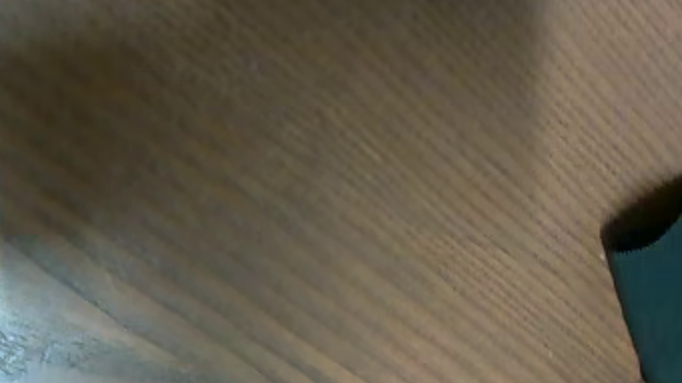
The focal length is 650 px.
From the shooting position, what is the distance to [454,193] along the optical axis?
202 millimetres

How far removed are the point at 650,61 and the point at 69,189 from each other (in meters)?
0.18

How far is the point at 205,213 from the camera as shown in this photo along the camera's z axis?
17.2 cm

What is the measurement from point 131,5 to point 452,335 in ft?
0.45

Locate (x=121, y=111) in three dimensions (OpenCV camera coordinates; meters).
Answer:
(-0.055, -0.020, 0.158)

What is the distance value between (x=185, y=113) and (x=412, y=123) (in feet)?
0.21

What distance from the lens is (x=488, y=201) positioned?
207mm

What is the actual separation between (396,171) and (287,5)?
0.06 metres

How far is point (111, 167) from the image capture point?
0.16m

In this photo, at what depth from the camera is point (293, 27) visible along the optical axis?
17.2cm

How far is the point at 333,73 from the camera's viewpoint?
0.587 feet

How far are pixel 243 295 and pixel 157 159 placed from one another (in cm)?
4.5

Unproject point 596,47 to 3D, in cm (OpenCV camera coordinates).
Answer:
(7.8, -4.4, 21.2)

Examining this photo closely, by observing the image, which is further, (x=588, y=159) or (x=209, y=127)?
(x=588, y=159)

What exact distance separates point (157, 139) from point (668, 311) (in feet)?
0.62

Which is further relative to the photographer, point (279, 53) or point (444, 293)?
point (444, 293)

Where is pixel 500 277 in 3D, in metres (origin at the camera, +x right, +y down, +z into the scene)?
(0.050, 0.028, 0.215)

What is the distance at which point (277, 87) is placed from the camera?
17.3 cm

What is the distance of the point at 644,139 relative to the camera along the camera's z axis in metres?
0.23

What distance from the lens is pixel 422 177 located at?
196 millimetres

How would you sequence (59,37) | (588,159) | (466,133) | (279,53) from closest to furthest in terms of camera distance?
(59,37) < (279,53) < (466,133) < (588,159)

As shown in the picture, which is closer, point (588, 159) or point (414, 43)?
point (414, 43)

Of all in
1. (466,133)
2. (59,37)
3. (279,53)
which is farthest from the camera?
(466,133)
